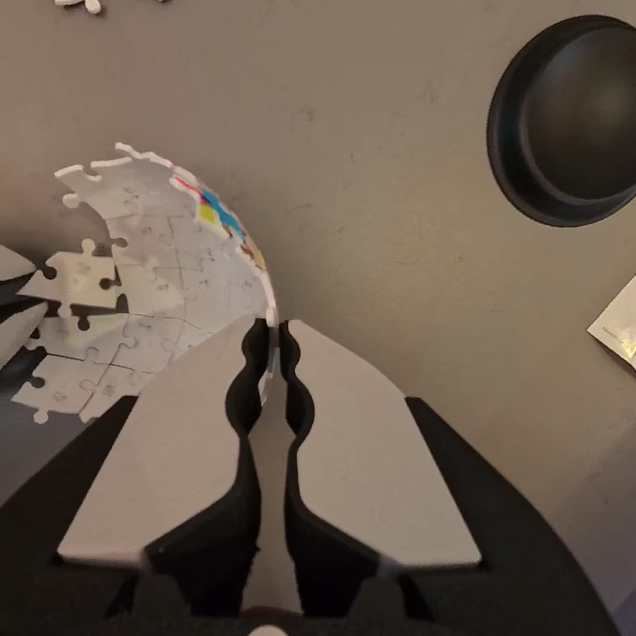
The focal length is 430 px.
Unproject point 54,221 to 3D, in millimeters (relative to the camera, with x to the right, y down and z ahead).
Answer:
(-122, -43, 187)

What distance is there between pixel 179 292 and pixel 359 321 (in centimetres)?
9.1

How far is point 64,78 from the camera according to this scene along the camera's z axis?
18.3 cm

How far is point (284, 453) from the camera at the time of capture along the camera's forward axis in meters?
0.221

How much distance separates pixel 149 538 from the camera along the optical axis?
59 mm

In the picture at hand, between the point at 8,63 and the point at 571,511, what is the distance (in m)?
0.365

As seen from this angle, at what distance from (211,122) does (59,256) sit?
0.090 metres

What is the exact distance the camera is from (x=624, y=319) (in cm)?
24.7

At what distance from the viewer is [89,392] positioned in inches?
7.04

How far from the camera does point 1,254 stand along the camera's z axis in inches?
6.07

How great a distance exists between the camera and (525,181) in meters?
0.221

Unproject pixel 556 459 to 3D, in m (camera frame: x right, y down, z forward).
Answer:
(0.133, 0.083, 0.253)

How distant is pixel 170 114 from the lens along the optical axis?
0.193 m

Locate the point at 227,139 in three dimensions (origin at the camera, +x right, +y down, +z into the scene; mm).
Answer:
(-43, -79, 199)

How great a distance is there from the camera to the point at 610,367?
252 millimetres
